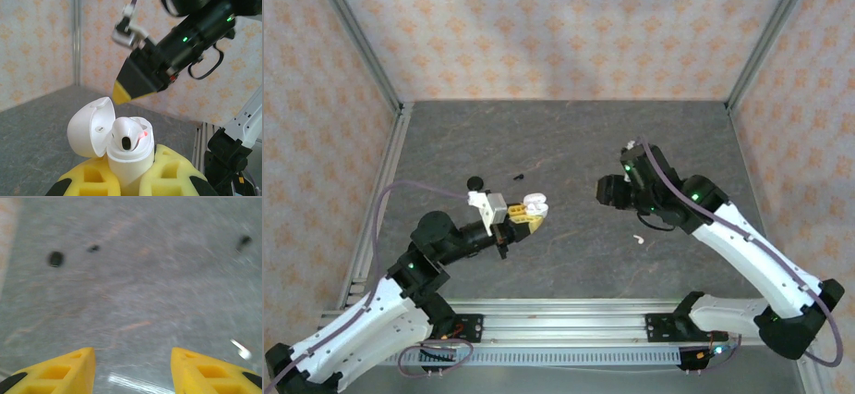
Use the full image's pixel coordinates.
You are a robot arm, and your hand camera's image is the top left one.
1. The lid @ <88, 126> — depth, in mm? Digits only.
64
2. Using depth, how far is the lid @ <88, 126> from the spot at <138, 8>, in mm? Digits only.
752
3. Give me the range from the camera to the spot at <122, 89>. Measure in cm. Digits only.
22.3
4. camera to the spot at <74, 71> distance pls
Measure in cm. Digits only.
93.5
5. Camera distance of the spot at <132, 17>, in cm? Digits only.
23.8
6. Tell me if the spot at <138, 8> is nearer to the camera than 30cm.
No.
